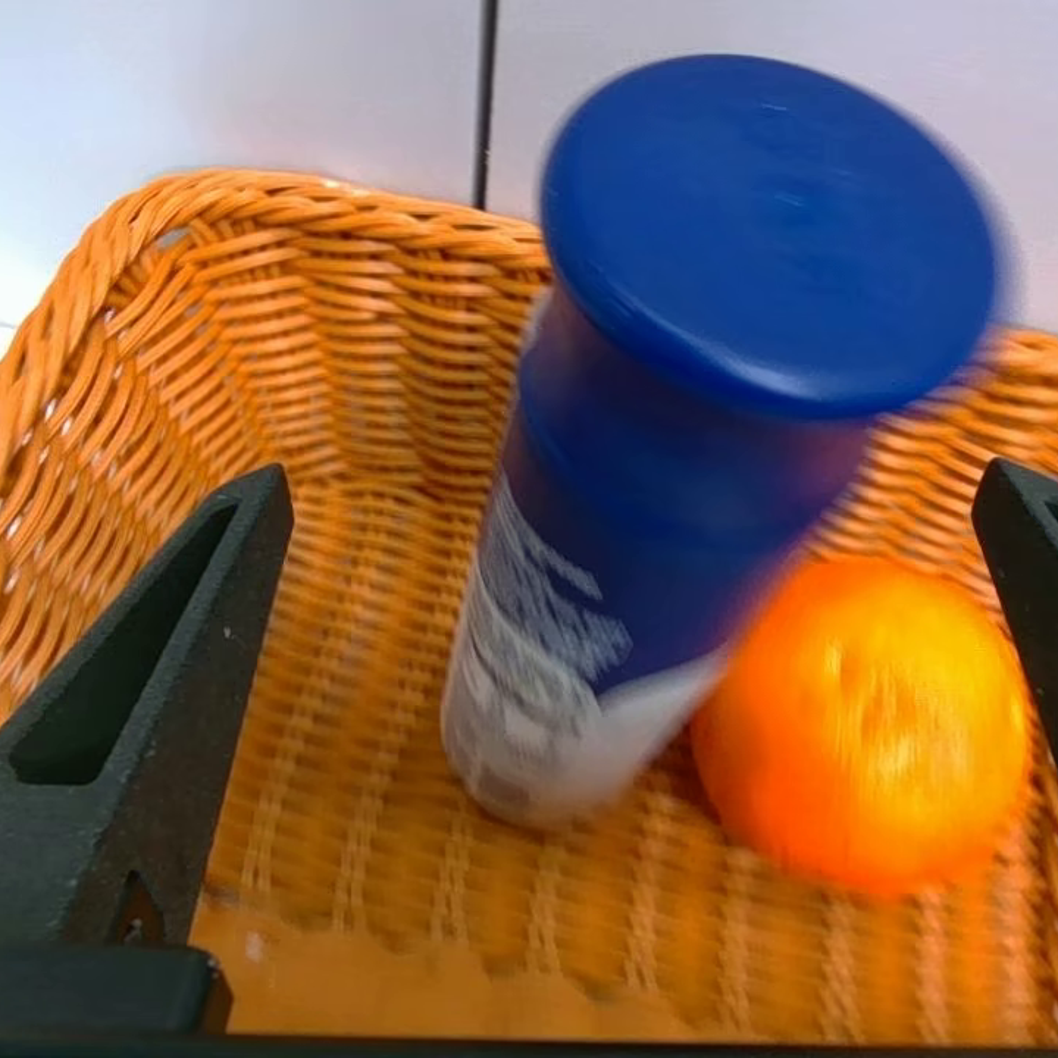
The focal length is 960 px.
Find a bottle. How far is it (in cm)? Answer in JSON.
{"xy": [764, 222], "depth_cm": 9.5}
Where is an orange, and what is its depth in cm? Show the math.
Pixel: (863, 717)
Opposite edges: (794, 870), (959, 588)
Size in the image = √((959 - 794)² + (870 - 588)²) = 327 px
True size ≈ 6.9 cm
Distance = focal length · true size / size in the image = 960 · 6.9 / 327 = 20.3 cm
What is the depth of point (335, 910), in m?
0.22
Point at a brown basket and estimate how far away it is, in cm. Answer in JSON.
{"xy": [281, 313], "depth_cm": 24.8}
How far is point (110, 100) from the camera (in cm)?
22.5
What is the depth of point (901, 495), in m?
0.26
